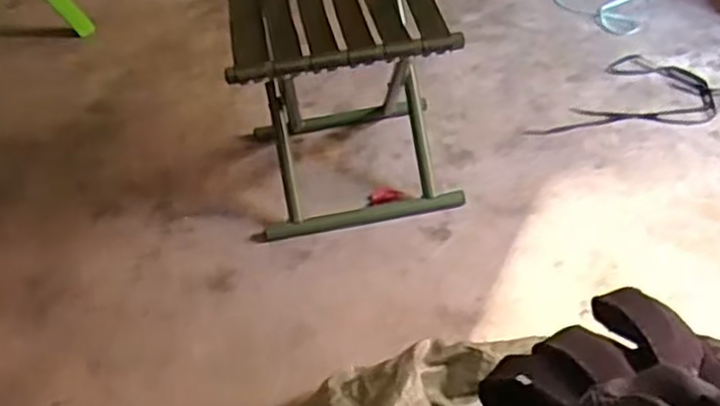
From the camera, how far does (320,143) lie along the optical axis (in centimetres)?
128.9

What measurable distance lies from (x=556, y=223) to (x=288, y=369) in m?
0.437

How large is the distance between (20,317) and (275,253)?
0.372m

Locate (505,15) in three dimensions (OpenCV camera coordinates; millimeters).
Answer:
(303, -390, 1580)

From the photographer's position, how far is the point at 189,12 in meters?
1.730

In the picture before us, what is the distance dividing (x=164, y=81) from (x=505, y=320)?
2.746 feet

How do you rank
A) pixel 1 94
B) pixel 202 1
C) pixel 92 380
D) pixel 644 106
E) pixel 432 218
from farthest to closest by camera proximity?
pixel 202 1 → pixel 1 94 → pixel 644 106 → pixel 432 218 → pixel 92 380

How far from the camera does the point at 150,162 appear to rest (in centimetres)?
134.2

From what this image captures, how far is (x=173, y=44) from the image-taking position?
1617mm

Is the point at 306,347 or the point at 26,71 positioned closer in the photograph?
the point at 306,347

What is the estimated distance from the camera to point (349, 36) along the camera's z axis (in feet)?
3.248

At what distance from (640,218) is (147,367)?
2.375 feet

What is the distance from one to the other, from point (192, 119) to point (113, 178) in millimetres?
170

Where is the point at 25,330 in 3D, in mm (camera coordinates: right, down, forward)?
(-468, 178, 1086)

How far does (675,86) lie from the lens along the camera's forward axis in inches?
52.47

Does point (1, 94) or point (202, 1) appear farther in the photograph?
point (202, 1)

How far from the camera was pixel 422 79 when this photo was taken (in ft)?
4.779

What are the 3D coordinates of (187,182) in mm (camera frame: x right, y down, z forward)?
(-289, -34, 1289)

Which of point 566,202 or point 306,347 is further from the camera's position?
point 566,202

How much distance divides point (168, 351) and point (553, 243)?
0.546 m

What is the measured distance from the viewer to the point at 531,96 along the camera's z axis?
1346 mm

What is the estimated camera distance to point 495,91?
54.20 inches

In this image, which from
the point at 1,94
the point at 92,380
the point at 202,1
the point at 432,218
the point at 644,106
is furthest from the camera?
the point at 202,1
